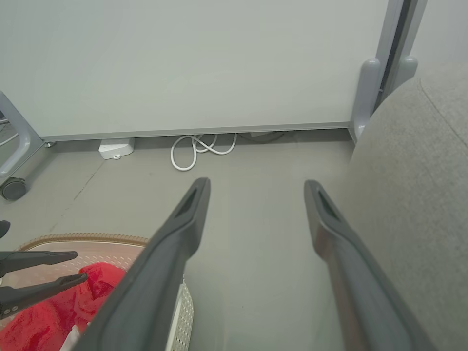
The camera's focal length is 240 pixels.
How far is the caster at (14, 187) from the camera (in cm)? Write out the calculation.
Actual size ≈ 6.7 cm
Endpoints: (4, 198), (23, 179)
Size in pixels = √((23 - 4)² + (198 - 179)²) = 27 px
Distance from the camera = focal length · actual size / size in pixels = 240 · 6.7 / 27 = 59.6 cm
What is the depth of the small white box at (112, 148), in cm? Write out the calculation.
Actual size ≈ 10.0 cm
Endpoints: (99, 149), (133, 148)
Size in pixels = √((133 - 99)² + (149 - 148)²) = 34 px
Distance from the camera = focal length · actual size / size in pixels = 240 · 10.0 / 34 = 70.6 cm
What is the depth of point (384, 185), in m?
0.240
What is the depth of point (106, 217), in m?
0.576
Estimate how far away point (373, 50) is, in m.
0.502
